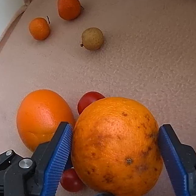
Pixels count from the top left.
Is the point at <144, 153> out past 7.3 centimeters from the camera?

Yes.

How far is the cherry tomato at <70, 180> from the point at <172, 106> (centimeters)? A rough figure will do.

12 centimeters.

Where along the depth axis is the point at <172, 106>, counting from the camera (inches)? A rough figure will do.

6 inches.

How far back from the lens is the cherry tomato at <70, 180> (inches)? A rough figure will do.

7 inches.

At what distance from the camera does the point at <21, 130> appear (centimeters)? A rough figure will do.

18 centimeters.

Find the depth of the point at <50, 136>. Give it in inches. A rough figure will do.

7 inches.

